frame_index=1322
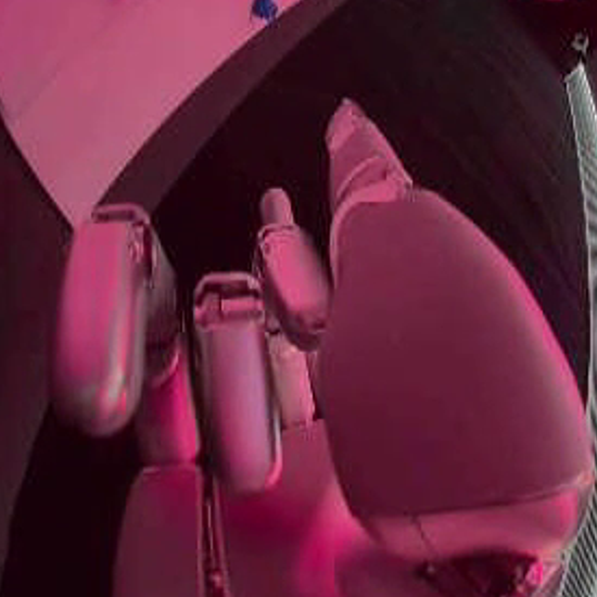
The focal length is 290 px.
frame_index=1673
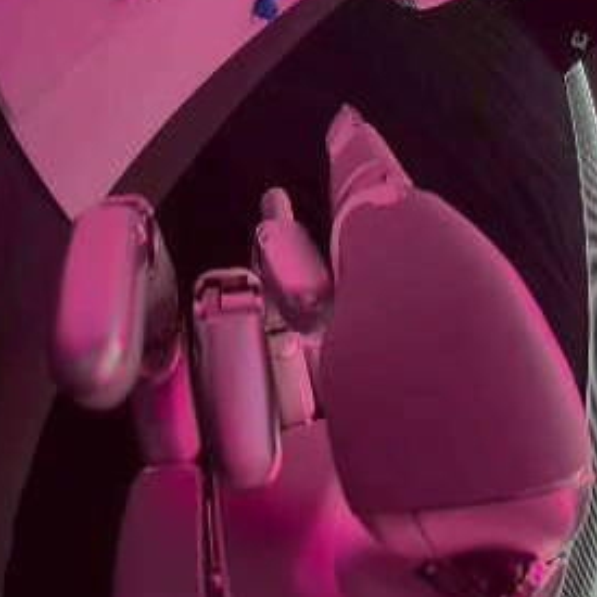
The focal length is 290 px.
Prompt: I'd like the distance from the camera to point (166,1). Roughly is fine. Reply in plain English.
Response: In camera coordinates, point (166,1) has a depth of 6 in.

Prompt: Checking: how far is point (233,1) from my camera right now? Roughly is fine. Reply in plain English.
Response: Judging by eye, point (233,1) is 8 in from the camera.

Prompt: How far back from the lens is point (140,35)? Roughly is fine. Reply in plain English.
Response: From the lens, point (140,35) is about 6 in away.

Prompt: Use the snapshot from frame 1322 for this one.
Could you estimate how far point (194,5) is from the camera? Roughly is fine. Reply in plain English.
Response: The estimated depth of point (194,5) from the camera is 7 in.

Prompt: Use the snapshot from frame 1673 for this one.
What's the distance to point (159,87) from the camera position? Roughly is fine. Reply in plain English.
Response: Relative to the camera, point (159,87) sits at a depth of 8 in.

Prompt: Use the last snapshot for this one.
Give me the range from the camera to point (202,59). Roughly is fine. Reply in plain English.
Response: Point (202,59) lies at roughly 9 in from the camera.

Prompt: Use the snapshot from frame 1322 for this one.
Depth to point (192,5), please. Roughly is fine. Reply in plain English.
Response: The image puts point (192,5) at a depth of 6 in.

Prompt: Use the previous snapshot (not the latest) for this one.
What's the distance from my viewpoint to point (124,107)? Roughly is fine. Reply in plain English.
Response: Seen from the camera, point (124,107) lies at a depth of 7 in.

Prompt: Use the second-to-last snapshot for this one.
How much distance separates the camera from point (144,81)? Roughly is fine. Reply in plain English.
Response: Along the camera's viewing axis, point (144,81) is 7 in out.

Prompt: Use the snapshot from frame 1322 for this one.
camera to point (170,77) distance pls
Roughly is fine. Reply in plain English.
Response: Point (170,77) is at a depth of 8 in.

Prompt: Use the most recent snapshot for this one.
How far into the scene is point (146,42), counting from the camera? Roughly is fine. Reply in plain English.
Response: The distance from the camera to point (146,42) is 6 in.

